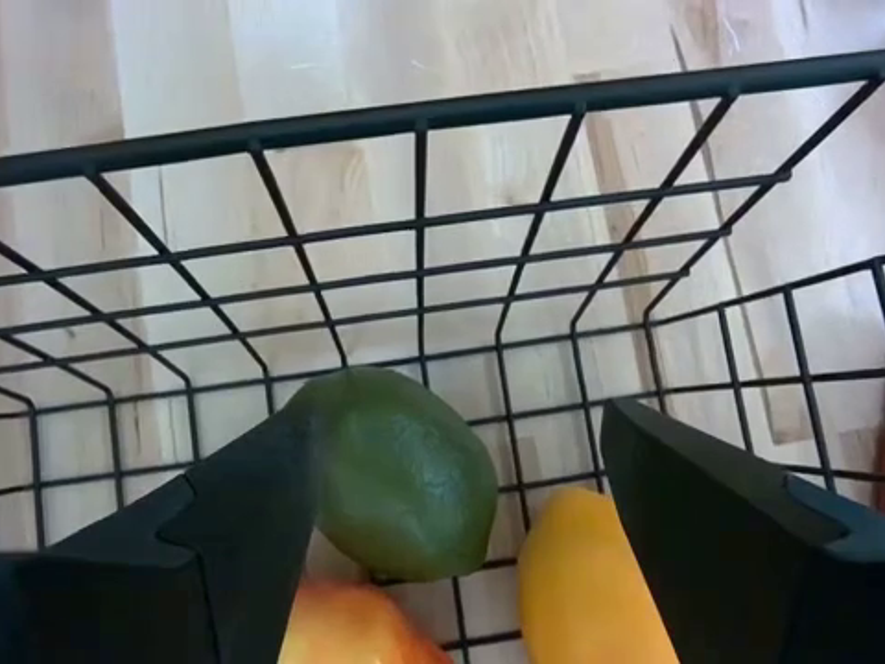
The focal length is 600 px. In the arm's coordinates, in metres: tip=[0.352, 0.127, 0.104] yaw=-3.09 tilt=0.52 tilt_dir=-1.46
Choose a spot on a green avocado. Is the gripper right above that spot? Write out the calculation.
Green avocado: at (393, 473)
Where the gripper would land: (463, 425)
Error right in the picture: about -0.020 m
Error up in the picture: about -0.013 m
Picture right, in the arm's axes = (cos(yaw), sin(yaw)) = (cos(-3.09), sin(-3.09)) = (-0.999, -0.052)
Picture up, in the arm's axes = (-sin(yaw), cos(yaw)) = (0.052, -0.999)
Move = error right * picture right + error up * picture up = -0.020 * (-0.999, -0.052) + (-0.013) * (0.052, -0.999) = (0.019, 0.014) m
Target = tip + move = (0.352, 0.127) + (0.019, 0.014) = (0.371, 0.141) m
Distance to move = sqrt(0.019^2 + 0.014^2) = 0.024 m
Lined up (within 0.02 m)? 0.024 >= 0.02, so no
